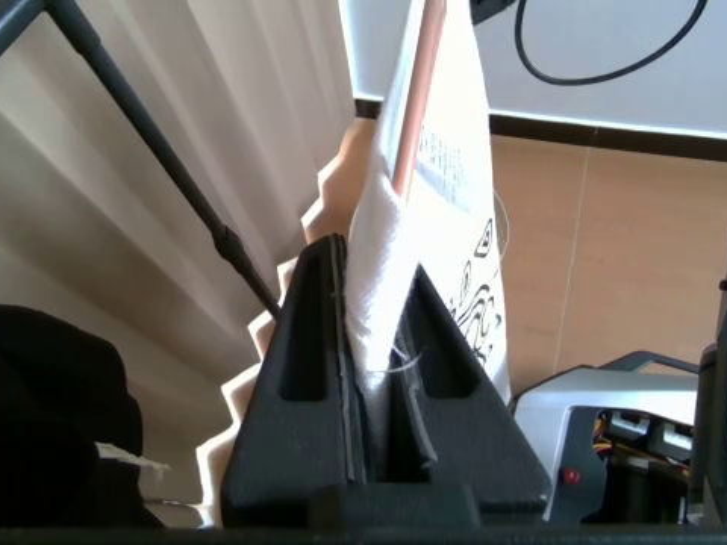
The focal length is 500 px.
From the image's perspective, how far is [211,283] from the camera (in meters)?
1.047

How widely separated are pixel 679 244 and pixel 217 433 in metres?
1.348

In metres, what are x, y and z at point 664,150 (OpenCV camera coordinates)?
(0.899, -0.368, 1.558)

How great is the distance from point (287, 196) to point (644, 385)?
936mm

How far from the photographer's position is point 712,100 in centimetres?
139.8

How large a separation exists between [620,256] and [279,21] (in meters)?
1.094

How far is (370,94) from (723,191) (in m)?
1.074

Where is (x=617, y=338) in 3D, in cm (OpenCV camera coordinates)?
(64.8, 17.0, 132.5)

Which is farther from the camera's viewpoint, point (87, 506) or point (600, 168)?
point (600, 168)

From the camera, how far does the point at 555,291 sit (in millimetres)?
1419

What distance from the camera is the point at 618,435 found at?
1.069 metres

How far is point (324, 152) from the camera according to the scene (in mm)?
1540

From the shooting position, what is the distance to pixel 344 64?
1.528m

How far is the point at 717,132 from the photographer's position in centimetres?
148.1

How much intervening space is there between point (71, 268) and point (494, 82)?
1298 millimetres

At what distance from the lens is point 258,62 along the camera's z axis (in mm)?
1021

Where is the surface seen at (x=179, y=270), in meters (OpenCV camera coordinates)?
(-0.354, -0.005, 0.916)

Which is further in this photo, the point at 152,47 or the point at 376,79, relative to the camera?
the point at 376,79

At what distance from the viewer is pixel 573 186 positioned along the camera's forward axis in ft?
5.142

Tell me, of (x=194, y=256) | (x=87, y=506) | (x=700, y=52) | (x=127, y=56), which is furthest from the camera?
(x=700, y=52)

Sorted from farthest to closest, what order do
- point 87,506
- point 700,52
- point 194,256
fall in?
point 700,52 > point 194,256 > point 87,506

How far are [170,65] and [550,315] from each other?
1.122 m

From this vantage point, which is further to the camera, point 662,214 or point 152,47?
point 662,214
